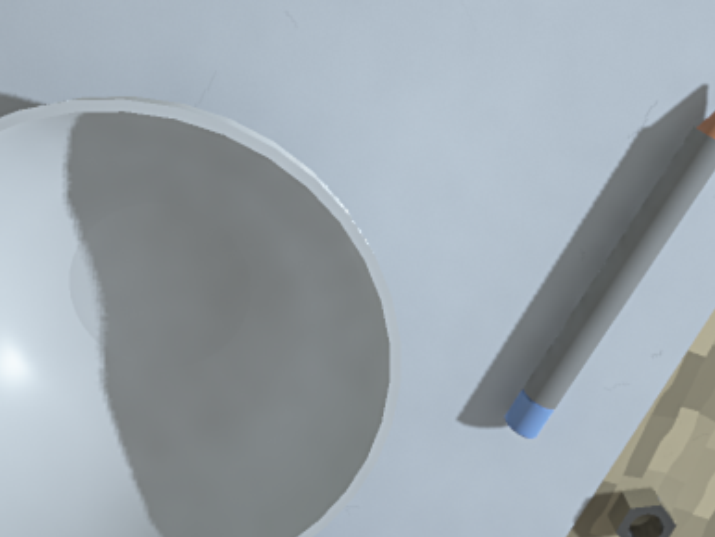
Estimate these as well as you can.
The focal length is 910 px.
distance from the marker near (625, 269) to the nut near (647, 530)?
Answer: Approximately 11.0 centimetres.
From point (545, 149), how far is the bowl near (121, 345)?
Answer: Approximately 15.2 centimetres.
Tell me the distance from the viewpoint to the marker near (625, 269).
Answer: Approximately 29.1 centimetres.
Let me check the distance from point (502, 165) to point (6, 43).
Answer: Approximately 15.7 centimetres.
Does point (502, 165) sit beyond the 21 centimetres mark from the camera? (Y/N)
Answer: Y.
